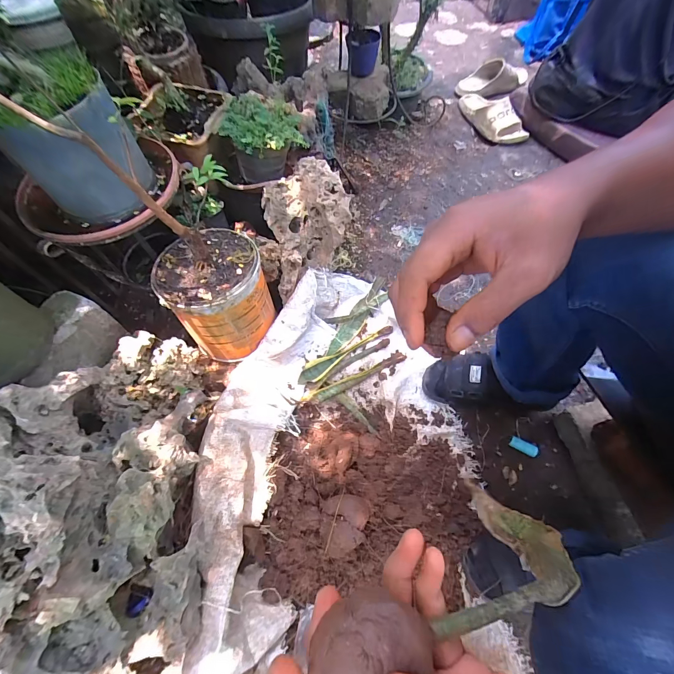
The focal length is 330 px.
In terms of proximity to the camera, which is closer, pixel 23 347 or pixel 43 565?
pixel 43 565

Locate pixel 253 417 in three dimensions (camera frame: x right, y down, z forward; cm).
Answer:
(-13.7, 13.3, 54.7)

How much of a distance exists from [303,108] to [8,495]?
0.913 meters

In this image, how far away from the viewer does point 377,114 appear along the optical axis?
99.1 cm

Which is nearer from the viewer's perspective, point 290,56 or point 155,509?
point 155,509

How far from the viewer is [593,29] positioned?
1007 mm

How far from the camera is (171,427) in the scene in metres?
0.490

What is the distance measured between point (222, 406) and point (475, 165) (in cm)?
109.4

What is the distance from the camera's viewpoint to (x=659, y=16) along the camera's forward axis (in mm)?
898

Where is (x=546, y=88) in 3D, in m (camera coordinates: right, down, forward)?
(0.678, -0.803, 1.071)

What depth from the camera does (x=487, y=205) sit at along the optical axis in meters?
0.194

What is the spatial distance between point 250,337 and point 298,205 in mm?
295

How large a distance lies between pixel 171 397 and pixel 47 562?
0.321 m

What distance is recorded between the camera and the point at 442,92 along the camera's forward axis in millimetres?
1276

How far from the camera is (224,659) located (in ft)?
1.380

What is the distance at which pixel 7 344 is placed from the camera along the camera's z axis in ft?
1.557

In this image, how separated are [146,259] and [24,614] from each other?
2.384 ft

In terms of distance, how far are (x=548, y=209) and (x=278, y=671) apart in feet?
0.867

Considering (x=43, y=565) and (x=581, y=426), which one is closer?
(x=43, y=565)

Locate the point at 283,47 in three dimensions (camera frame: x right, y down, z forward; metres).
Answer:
(-0.160, -0.870, 0.997)

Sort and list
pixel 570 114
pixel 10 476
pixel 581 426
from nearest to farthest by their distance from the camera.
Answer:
pixel 10 476, pixel 581 426, pixel 570 114

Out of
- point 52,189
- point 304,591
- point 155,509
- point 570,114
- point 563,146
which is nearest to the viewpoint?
point 155,509

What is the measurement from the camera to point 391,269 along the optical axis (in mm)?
858
